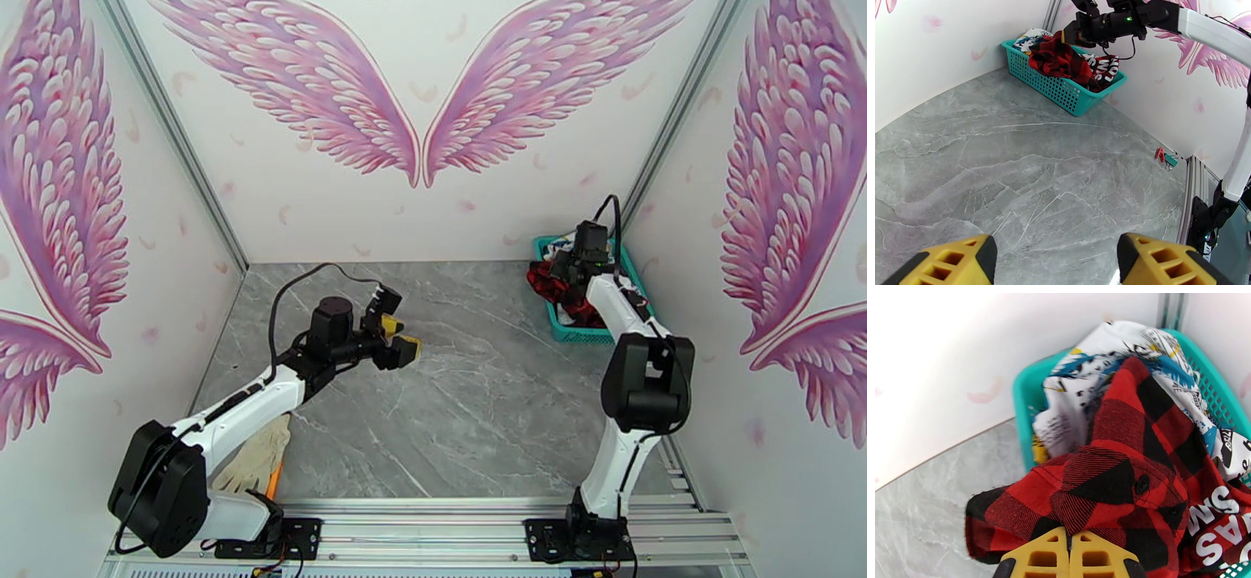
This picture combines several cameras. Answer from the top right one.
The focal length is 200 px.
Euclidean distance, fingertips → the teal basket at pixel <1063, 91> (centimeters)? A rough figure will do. 45 centimeters
